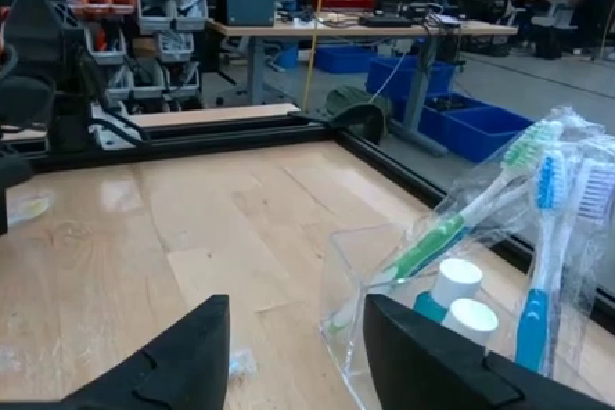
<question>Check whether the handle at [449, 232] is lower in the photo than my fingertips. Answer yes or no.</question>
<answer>No.</answer>
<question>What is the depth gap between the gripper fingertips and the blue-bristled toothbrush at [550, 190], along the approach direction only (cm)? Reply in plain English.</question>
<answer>Along where the gripper points, the separation between its tips and the blue-bristled toothbrush at [550, 190] is 11.0 cm.</answer>
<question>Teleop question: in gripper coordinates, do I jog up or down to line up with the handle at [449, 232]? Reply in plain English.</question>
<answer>For pointing at the handle at [449, 232], the required vertical shift in the gripper's frame is down.</answer>
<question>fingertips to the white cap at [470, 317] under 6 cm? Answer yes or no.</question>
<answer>No.</answer>
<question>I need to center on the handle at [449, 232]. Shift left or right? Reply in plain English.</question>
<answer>Measured against the claw, the handle at [449, 232] lies right.</answer>
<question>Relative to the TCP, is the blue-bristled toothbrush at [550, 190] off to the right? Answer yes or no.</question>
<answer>Yes.</answer>
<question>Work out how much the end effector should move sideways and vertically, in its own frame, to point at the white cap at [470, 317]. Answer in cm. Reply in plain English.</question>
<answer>Aligning the claw with the white cap at [470, 317] in the tool frame takes 9.3 cm to the right and 5.6 cm down.</answer>
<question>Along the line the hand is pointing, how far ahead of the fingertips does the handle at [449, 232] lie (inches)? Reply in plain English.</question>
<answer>The along-axis distance from the fingertips to the handle at [449, 232] works out to 5.8 in.</answer>
